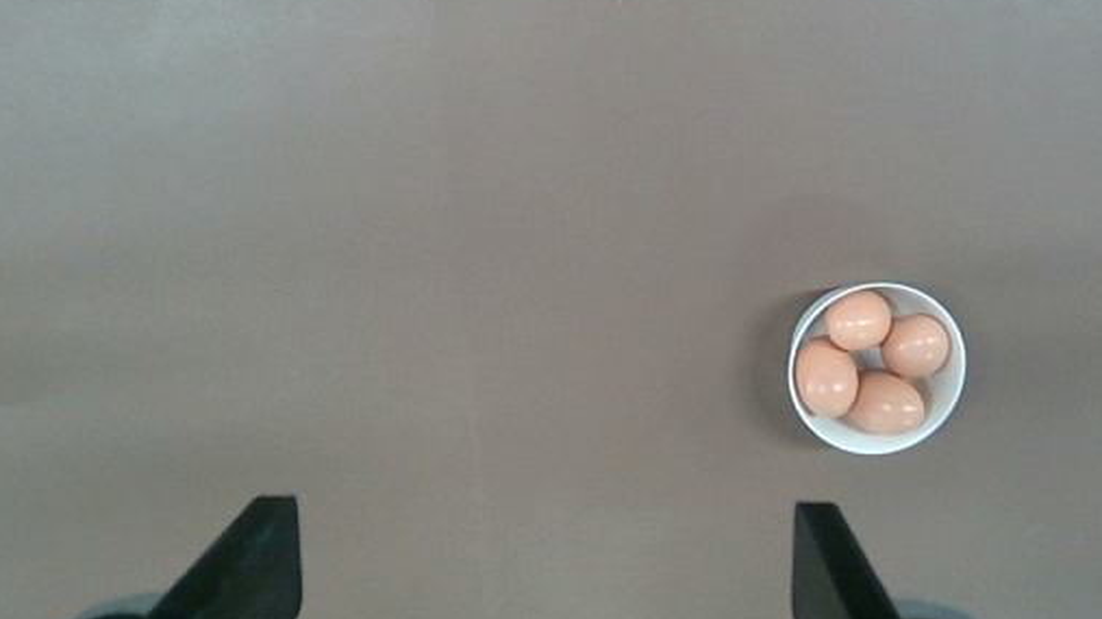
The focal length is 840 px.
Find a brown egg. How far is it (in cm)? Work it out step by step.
Position in the image: (824, 372)
Edges: (825, 339), (825, 415)
Span in the image = 415 − 339 = 76 px
Physical span ≈ 5.0 cm
Distance from the camera = focal length × physical span / span in the image = 840 × 5.0 / 76 = 55.3 cm
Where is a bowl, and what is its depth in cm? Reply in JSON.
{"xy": [940, 389], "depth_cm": 57.2}
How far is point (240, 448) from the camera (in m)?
0.61
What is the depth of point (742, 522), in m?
0.62
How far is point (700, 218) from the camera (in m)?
0.58
